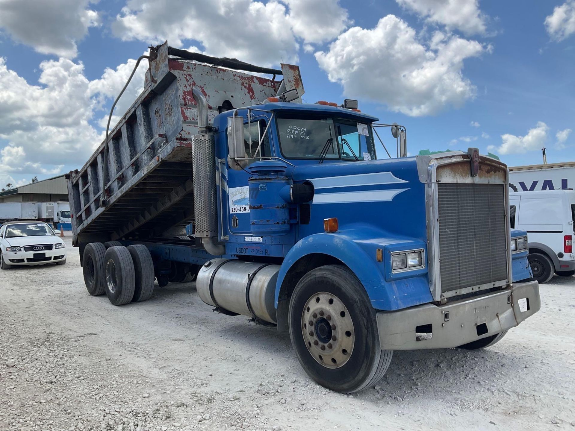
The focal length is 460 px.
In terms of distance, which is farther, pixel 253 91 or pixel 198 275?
pixel 253 91

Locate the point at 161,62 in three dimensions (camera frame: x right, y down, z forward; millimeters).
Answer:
(-1864, -2268, 6773)

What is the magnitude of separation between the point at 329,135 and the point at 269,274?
6.13 feet

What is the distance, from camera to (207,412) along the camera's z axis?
3.79 m

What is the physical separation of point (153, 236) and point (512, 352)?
764 centimetres

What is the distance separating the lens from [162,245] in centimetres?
868

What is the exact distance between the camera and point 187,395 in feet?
13.6

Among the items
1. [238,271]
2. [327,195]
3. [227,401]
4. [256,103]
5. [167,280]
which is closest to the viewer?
[227,401]

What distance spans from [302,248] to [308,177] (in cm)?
99

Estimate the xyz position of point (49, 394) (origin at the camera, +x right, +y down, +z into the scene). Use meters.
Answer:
(-2.19, 1.65, 4.21)

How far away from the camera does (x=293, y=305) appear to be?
456 cm

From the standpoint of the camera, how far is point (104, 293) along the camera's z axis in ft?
30.7

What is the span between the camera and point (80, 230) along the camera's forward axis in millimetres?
10023

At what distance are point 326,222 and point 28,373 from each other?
3.48 meters

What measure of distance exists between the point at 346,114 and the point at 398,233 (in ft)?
7.26

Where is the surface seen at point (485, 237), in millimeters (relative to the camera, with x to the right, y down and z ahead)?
(1917, 211, 4441)

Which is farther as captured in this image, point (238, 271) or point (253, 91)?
point (253, 91)

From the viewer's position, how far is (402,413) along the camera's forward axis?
12.2ft

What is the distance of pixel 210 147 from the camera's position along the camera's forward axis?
613 centimetres

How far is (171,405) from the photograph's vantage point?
3.94 m

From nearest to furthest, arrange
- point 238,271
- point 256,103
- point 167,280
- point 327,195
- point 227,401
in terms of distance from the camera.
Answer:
1. point 227,401
2. point 327,195
3. point 238,271
4. point 256,103
5. point 167,280

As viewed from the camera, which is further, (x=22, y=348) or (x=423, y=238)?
(x=22, y=348)

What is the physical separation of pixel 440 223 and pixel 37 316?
6.73m
